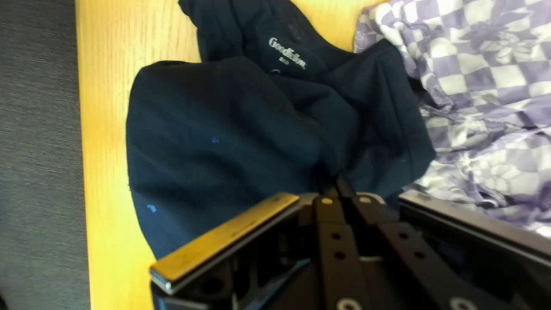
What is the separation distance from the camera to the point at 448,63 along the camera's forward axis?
0.210m

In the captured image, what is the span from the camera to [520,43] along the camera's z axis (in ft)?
0.649

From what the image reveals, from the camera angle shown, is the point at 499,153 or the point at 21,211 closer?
the point at 499,153

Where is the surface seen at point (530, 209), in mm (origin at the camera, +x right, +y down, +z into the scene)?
(158, 33, 197)

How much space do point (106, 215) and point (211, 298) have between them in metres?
0.308

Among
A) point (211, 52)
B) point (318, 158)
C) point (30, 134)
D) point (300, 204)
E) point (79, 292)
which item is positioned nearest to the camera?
point (300, 204)

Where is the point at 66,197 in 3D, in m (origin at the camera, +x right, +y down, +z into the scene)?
(-0.812, 0.162, 1.227)

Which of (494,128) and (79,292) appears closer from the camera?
(494,128)

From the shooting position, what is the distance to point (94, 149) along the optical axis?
12.25 inches

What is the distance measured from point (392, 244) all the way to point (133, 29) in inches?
10.52

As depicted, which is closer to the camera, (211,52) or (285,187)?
(285,187)

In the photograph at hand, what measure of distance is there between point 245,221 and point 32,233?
1.576 m

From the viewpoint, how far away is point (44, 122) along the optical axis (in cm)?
110.9

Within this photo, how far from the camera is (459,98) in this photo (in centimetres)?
20.9

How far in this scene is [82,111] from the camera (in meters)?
0.299

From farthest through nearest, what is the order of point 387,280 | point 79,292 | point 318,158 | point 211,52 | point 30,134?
1. point 79,292
2. point 30,134
3. point 211,52
4. point 318,158
5. point 387,280

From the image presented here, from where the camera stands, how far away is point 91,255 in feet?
1.187

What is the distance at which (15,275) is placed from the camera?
1392 millimetres

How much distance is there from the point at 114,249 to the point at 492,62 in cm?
39.2

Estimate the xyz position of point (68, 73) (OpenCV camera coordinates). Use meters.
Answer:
(-0.682, -0.270, 1.039)

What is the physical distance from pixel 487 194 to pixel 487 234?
12.9 cm

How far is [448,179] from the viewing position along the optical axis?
0.215 meters

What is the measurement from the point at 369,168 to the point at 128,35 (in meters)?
0.225
